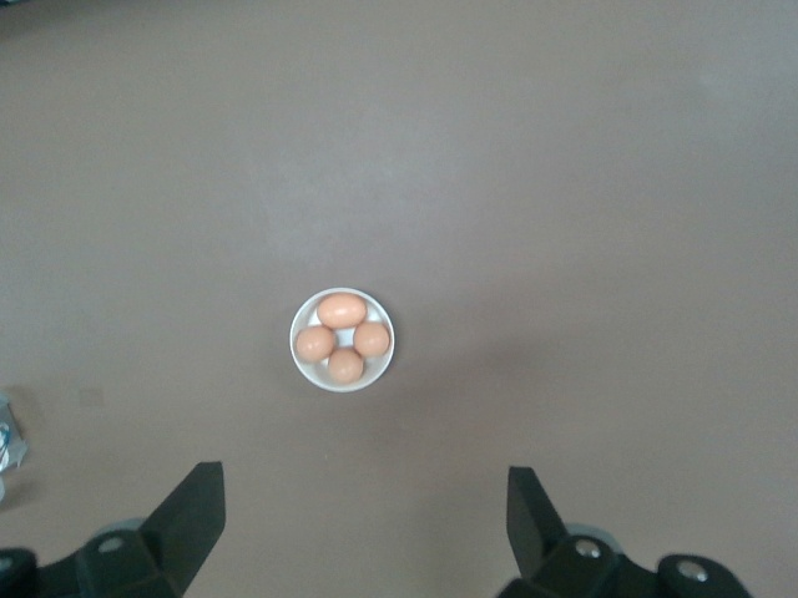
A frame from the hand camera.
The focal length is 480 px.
How much approach distance remains between the fingertips and the egg @ (x=342, y=310)? Measure in centimetres. Approx. 39.1 centimeters.
How far apart are the fingertips and the white bowl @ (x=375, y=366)? Measure in centimetres. It's 40.2 centimeters.
gripper to the egg @ (x=342, y=310): go left or go right? That's left.
